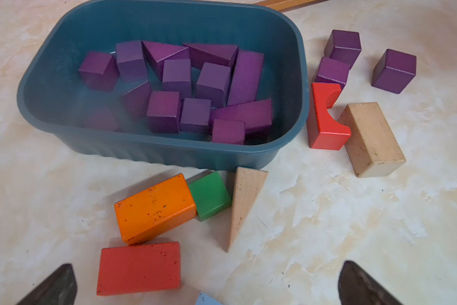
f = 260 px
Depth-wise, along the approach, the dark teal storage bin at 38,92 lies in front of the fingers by 16.1 centimetres.
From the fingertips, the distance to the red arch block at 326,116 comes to 19.5 centimetres.
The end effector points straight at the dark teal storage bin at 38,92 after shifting 15.0 centimetres to the left and 0.7 centimetres up.
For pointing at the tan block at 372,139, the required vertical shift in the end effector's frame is down.
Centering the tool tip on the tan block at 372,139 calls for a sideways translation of 14.7 centimetres to the right.
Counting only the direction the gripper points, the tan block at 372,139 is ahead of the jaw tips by 13.5 centimetres.
